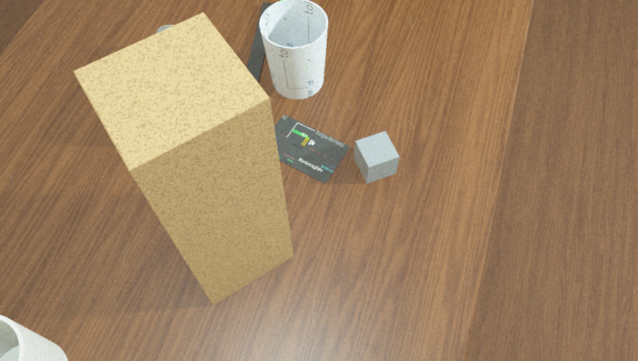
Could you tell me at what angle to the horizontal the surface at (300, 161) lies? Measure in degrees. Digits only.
0
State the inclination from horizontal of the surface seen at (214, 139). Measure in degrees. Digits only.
90
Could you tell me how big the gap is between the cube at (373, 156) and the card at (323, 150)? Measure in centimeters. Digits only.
1.0
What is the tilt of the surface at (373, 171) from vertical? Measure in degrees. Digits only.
0
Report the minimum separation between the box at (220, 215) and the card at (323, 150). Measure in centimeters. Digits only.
4.8
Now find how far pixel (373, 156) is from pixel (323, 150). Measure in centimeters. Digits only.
6.6
